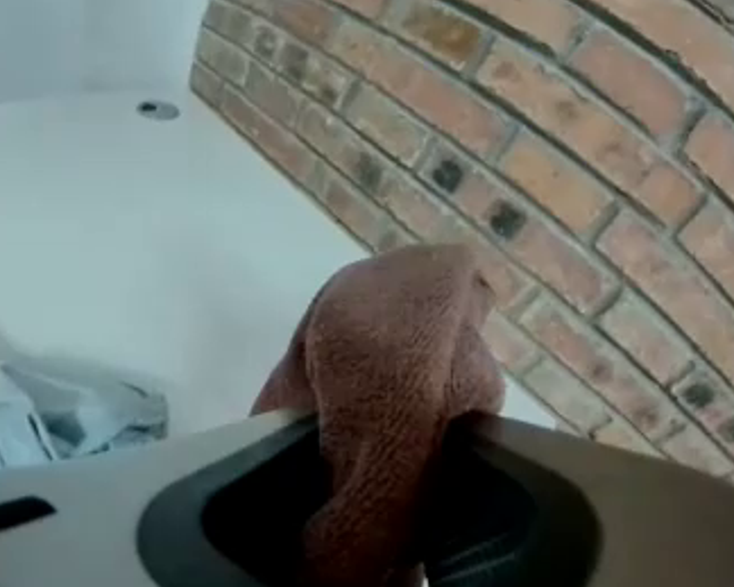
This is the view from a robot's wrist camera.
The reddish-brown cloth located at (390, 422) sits 9.0 cm from the camera.
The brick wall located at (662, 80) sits 20.2 cm from the camera.
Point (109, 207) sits 31.8 cm from the camera.
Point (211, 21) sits 44.1 cm from the camera.
